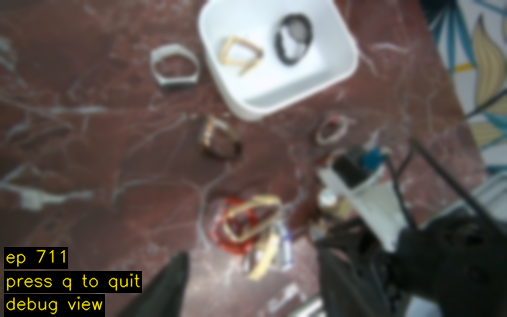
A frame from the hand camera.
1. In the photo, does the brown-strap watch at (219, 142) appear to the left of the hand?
Yes.
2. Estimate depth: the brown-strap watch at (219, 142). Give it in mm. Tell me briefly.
Looks like 275 millimetres.
